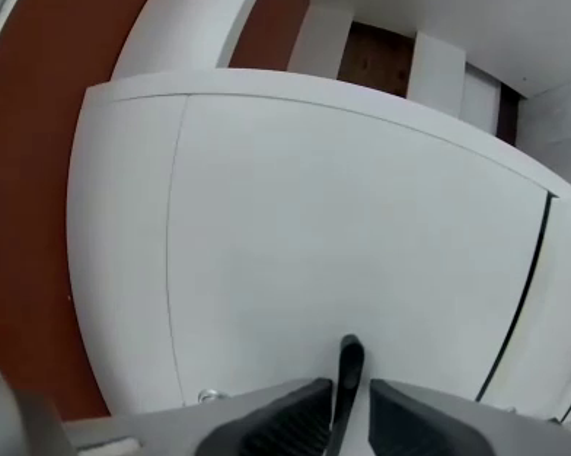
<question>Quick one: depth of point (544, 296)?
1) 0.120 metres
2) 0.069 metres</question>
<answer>2</answer>
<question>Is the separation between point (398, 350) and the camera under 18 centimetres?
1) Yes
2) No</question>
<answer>1</answer>
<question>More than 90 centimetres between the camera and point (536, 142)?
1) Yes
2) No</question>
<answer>2</answer>
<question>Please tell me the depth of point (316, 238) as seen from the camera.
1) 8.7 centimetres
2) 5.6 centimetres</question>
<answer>1</answer>
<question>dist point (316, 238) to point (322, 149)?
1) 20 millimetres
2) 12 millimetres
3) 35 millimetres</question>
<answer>3</answer>
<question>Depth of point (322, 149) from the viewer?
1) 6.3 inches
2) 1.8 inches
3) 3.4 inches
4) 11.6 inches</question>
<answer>3</answer>
